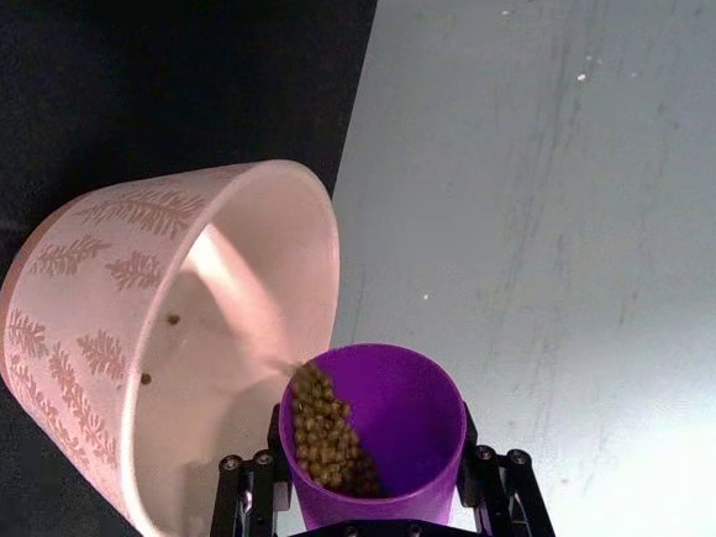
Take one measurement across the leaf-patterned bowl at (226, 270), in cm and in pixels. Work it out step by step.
Actual span ≈ 10.2 cm
Edges: (68, 457), (268, 162)
Span in the image = √((268 - 68)² + (457 - 162)²) = 356 px
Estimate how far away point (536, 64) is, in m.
0.65
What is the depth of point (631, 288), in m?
0.58
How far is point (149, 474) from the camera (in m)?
0.17
